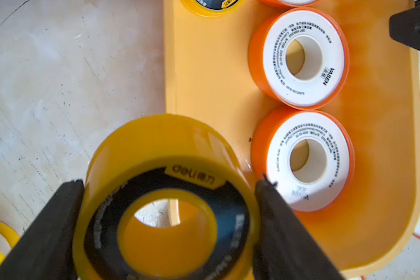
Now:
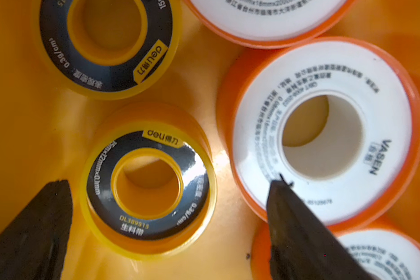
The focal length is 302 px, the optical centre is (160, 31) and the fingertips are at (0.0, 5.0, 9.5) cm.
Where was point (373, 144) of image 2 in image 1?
[326, 69]
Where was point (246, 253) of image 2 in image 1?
[250, 137]
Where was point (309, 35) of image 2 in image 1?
[304, 5]
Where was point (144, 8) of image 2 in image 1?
out of view
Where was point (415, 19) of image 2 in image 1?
[348, 15]
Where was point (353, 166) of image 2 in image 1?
[315, 77]
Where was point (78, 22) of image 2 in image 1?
out of view
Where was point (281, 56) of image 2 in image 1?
[291, 12]
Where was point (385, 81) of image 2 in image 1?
[334, 38]
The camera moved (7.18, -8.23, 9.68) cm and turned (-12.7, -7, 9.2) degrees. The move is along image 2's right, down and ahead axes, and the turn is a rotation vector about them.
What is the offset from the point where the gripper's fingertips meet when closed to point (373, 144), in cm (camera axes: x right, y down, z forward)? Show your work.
Same point in image 1: (326, 69)
Lens distortion: small
With the camera's turn undone = (326, 69) rotated by (12.7, 7, -9.2) degrees = (378, -30)
Disparity in y = -30 - 144 = -174 px
Pixels from centre = -30 - 31 = -61 px
Depth = (focal length * move down - pixels from centre * move ahead) / disparity = (302 * (-8.23) - (-61) * 9.68) / (-174) = (-2485.46 - (-590.48)) / (-174) = -1894.98 / (-174) = 10.9 cm
Right of the camera ≈ 7.7 cm
Down from the camera ≈ 3.8 cm
Offset = (right, down, depth) - fingertips = (7.7, 3.8, 10.9) - (0.0, 5.0, 9.5) = (7.7, -1.2, 1.4) cm
Between the fingers? no
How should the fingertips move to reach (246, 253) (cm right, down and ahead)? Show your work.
Same point in image 1: (250, 137)
Lens distortion: small
With the camera's turn undone = (250, 137) rotated by (12.7, 7, -9.2) degrees = (297, 51)
Disparity in y = 51 - 253 = -202 px
Pixels from centre = 51 - 31 = 20 px
Depth = (focal length * move down - pixels from centre * move ahead) / disparity = (302 * (-8.23) - 20 * 9.68) / (-202) = (-2485.46 - 193.6) / (-202) = -2679.06 / (-202) = 13.3 cm
Right of the camera ≈ 3.8 cm
Down from the camera ≈ 9.2 cm
Offset = (right, down, depth) - fingertips = (3.8, 9.2, 13.3) - (0.0, 5.0, 9.5) = (3.8, 4.2, 3.8) cm
Between the fingers? no
